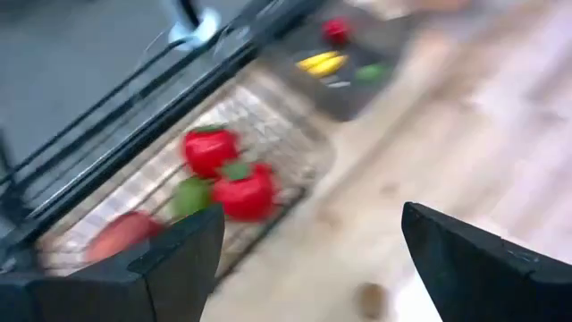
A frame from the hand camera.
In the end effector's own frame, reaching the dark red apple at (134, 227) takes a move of 17cm left, 11cm down and 16cm forward.
